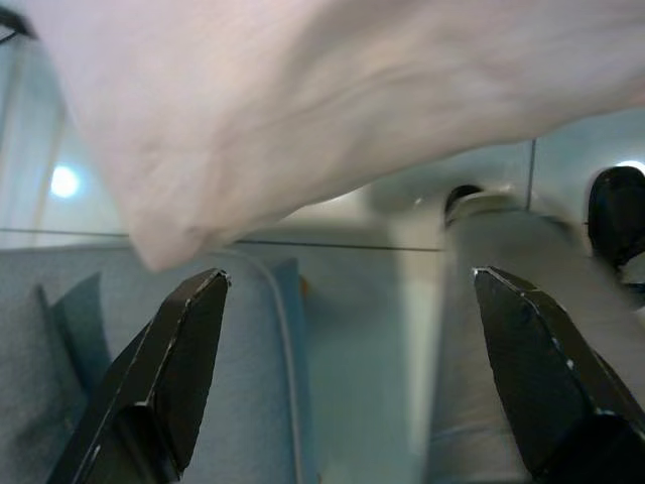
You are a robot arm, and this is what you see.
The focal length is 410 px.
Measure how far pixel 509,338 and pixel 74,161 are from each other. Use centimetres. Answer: Approximately 93.5 centimetres.
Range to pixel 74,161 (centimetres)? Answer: Approximately 82.4 centimetres.
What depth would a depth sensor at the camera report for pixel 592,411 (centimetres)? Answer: Approximately 6.6 centimetres.
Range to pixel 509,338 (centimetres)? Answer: Approximately 9.3 centimetres.
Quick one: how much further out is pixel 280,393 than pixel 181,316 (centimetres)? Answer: Approximately 30.5 centimetres.
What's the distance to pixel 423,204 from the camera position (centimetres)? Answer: Approximately 65.8 centimetres.
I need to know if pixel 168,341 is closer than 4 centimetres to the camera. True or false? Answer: False.
